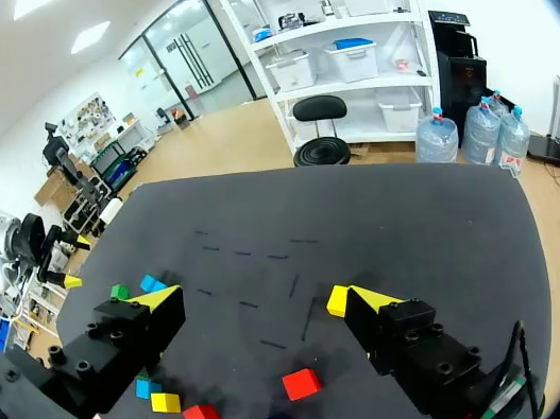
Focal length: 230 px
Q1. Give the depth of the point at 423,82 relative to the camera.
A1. 0.976 m

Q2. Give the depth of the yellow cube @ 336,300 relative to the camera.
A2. 0.235 m

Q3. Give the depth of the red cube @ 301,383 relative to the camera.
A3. 0.178 m

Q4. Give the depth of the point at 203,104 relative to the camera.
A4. 3.929 m

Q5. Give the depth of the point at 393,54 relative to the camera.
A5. 1.204 m

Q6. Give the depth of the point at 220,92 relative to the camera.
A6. 3.660 m

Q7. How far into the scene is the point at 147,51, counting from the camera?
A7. 3.032 m

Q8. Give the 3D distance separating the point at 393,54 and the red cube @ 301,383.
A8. 1.866 m

